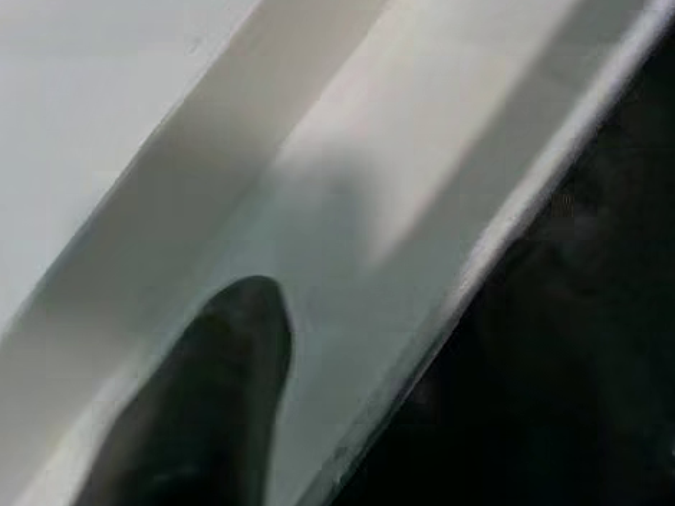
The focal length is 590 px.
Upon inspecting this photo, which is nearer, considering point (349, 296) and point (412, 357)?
point (412, 357)

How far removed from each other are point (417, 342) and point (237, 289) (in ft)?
0.105

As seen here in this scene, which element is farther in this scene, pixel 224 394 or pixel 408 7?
pixel 408 7

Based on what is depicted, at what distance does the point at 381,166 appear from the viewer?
134 mm

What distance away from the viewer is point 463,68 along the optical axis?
0.442 ft

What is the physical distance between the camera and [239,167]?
0.138 meters

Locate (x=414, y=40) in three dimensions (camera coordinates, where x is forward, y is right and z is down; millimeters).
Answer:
(142, 19, -52)

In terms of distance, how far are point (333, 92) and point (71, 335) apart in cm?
8.2

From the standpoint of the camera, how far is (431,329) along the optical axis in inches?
3.40

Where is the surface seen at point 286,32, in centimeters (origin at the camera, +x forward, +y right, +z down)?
(13.2, -1.2, -5.1)

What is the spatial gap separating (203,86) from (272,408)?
0.253 feet

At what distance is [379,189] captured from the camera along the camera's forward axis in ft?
0.432

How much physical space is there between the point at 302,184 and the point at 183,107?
0.109 ft

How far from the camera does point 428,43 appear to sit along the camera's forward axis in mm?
141

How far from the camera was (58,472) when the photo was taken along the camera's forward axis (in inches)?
5.08

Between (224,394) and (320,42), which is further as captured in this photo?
(320,42)

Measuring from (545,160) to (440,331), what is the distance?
35 mm

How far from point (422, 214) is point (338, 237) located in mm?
19

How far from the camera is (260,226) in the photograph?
0.139 metres

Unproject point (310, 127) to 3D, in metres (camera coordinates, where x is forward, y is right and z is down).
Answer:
(0.143, -0.006, -0.031)

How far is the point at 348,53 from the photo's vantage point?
0.147 meters
